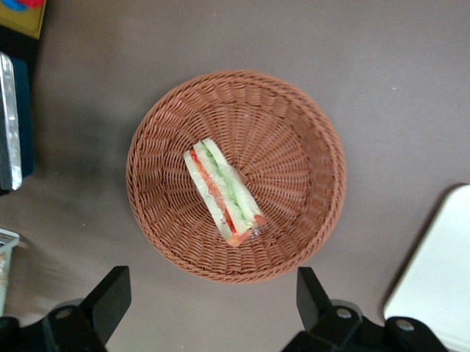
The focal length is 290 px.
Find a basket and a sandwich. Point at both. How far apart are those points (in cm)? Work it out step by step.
Basket: pixel (272, 132), depth ≈ 40.0 cm
Sandwich: pixel (239, 219), depth ≈ 32.1 cm
Difference across the image ≈ 12.1 cm
Depth difference = 40.0 - 32.1 = 7.9 cm
Distance = √(difference across the image² + depth difference²) = √(12.1² + 7.9²) = 14.5 cm
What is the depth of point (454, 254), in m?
0.443
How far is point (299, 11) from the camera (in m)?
0.377
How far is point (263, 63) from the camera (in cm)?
39.4
